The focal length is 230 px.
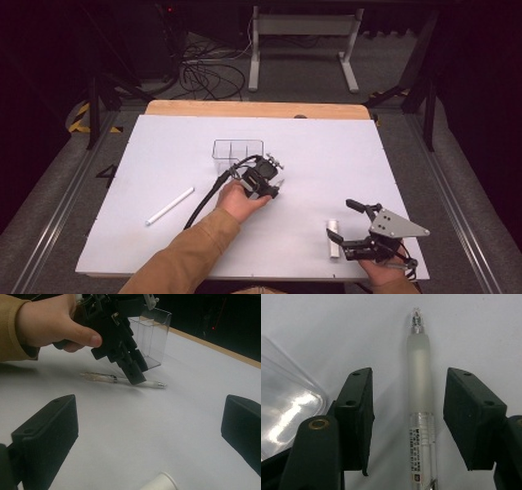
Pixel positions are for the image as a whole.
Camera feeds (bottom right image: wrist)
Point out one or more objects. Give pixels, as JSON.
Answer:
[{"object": "clear pen", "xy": [421, 413]}]

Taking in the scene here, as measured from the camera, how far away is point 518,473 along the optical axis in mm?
64

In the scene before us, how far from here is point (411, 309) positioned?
128mm

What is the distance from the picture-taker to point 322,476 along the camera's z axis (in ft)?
0.177

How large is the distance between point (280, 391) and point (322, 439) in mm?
67

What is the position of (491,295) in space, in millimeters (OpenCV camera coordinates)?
(55, -53, 128)

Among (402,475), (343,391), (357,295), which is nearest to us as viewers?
(343,391)

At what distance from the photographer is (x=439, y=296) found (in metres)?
0.129

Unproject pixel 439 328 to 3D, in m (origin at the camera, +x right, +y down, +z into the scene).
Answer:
(0.026, -0.034, 0.125)

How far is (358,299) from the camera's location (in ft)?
0.430

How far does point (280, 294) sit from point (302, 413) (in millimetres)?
72

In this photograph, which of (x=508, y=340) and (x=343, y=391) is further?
(x=508, y=340)

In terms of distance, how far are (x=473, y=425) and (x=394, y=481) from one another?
5.3cm

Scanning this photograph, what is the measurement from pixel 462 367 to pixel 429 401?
0.088 ft

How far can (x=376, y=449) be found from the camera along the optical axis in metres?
0.114

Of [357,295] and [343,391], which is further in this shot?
[357,295]

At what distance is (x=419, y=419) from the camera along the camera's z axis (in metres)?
0.109

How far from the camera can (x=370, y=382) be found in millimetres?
100
